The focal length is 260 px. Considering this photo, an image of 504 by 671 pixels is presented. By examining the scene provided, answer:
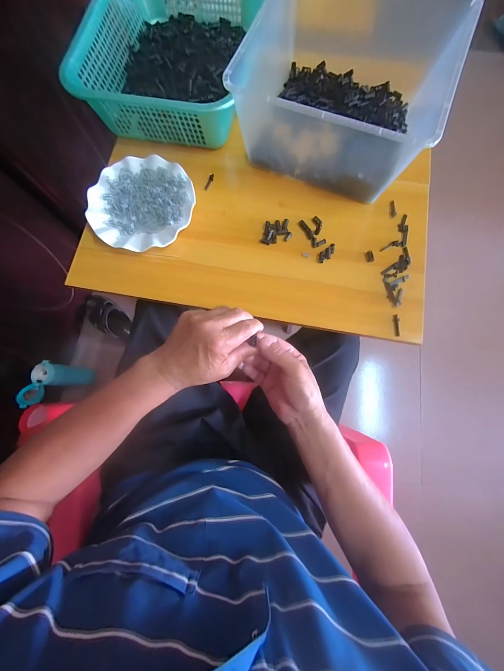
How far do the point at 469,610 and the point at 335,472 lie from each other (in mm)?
1295

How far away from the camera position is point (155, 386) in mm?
313

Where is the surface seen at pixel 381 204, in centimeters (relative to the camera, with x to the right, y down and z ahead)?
(23.0, -23.4, 47.1)

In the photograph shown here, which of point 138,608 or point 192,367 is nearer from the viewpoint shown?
point 138,608

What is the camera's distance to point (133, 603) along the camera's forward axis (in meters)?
0.196

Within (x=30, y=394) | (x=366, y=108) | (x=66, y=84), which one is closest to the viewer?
(x=66, y=84)

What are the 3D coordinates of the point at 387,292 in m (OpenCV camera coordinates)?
(0.223, -0.071, 0.437)

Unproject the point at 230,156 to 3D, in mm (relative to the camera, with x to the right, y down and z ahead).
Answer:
(-40, -341, 502)

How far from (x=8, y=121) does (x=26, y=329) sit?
489 mm

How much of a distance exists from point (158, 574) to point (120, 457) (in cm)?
24.8

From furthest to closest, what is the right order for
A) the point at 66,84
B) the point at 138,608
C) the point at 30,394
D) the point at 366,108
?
1. the point at 30,394
2. the point at 366,108
3. the point at 66,84
4. the point at 138,608

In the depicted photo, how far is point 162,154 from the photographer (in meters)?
0.495

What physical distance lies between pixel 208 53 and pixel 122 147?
25.7 cm

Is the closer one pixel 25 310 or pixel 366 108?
pixel 366 108

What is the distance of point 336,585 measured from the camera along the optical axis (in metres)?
0.253

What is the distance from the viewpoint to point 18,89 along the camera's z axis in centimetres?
57.0

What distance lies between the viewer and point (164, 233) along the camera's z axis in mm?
456

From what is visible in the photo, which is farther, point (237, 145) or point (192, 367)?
point (237, 145)

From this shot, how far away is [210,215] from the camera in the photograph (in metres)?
0.468

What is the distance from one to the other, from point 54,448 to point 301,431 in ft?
0.930

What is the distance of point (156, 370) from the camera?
0.314 metres

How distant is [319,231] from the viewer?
0.458 m
